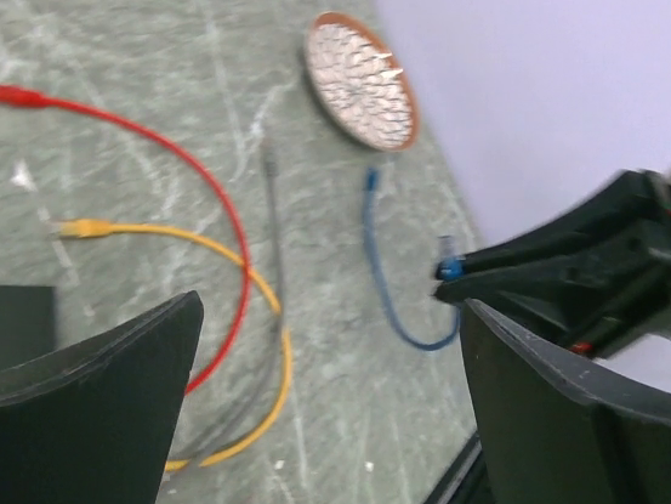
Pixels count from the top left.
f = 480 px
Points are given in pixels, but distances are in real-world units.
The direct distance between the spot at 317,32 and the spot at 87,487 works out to 0.61 m.
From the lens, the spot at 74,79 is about 0.39 m away.
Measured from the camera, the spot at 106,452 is 0.09 m away.
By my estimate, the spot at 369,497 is 0.45 m from the camera.
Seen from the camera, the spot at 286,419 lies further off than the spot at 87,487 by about 0.33 m.
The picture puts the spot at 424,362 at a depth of 0.57 m.
